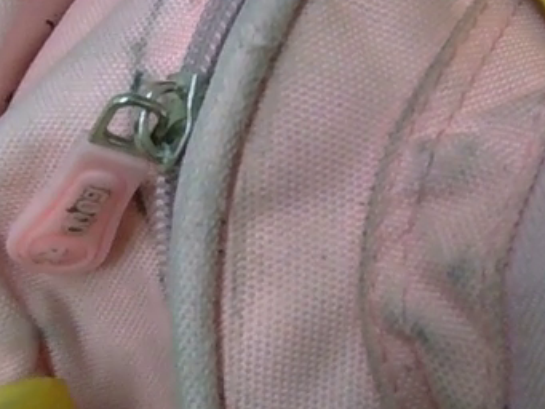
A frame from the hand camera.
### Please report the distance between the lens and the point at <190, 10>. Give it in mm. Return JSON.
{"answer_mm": 93}

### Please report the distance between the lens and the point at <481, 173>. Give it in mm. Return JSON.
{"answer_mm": 84}

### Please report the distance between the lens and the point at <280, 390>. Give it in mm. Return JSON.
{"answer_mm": 84}

